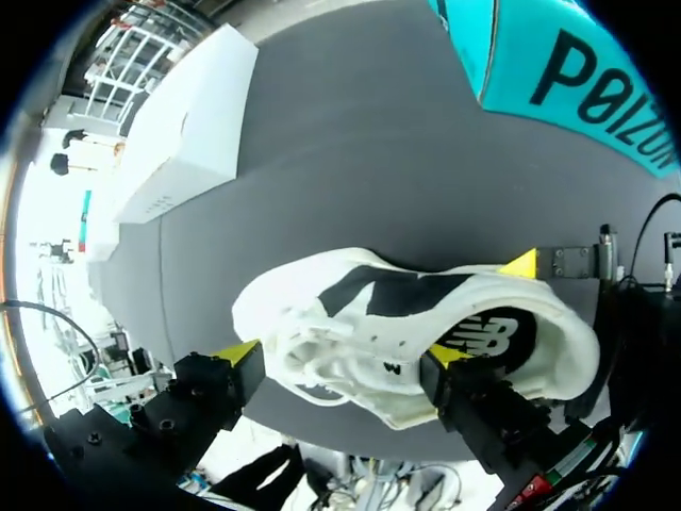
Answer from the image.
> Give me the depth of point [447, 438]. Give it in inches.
6.9 inches.
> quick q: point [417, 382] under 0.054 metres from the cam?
No.
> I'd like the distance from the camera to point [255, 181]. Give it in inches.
9.7 inches.
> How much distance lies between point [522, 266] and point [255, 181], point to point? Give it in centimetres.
28.1 centimetres.
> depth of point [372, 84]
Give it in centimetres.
19.2 centimetres.
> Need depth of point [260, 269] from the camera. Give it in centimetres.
24.7 centimetres.
